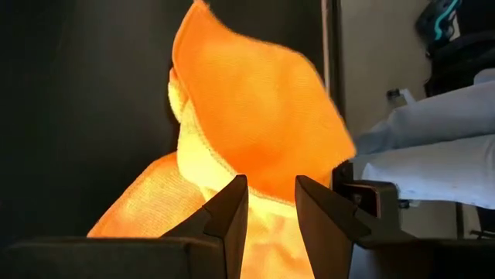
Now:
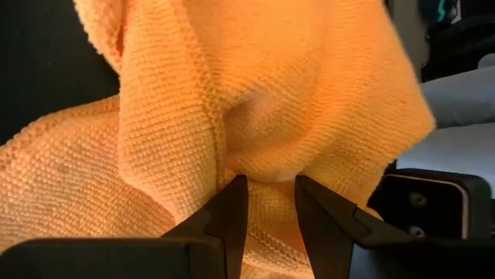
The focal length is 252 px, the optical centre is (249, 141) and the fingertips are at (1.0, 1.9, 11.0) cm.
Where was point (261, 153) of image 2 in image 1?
[257, 172]
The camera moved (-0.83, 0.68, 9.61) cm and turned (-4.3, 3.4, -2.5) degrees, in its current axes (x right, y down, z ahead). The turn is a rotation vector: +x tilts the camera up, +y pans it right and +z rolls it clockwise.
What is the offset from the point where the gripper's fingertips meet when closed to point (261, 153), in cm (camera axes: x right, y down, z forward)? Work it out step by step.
In image 1: (257, 172)
Lens distortion: small, but the shift is too small to rely on once the turn is undone
Depth by eye ≈ 10.3 cm
Right of the camera = (x - centre x) × depth / focal length = (261 - 249) × 10.3 / 252 = 0.5 cm
Down from the camera = (y - centre y) × depth / focal length = (153 - 141) × 10.3 / 252 = 0.5 cm
Offset = (right, down, depth) - fingertips = (0.5, 0.5, 10.3) - (1.0, 1.9, 11.0) = (-0.5, -1.4, -0.7) cm
Between the fingers? maybe
